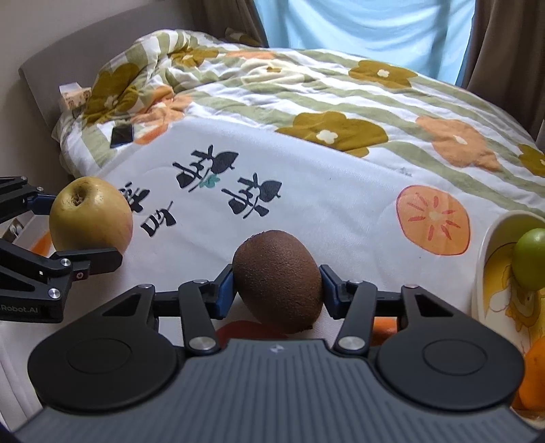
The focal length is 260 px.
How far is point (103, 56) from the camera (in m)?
0.83
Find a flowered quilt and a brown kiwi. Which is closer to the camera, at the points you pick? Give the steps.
Flowered quilt: at (396, 117), depth ≈ 65.2 cm
Brown kiwi: at (277, 276), depth ≈ 11.6 cm
Comparison: 11.6 < 65.2
Closer to the camera: brown kiwi
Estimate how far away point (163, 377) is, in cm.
4.2
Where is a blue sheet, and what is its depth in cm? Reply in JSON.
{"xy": [421, 36], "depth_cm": 96.3}
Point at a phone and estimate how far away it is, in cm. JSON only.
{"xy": [123, 133], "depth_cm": 71.3}
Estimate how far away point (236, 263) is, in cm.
12.9
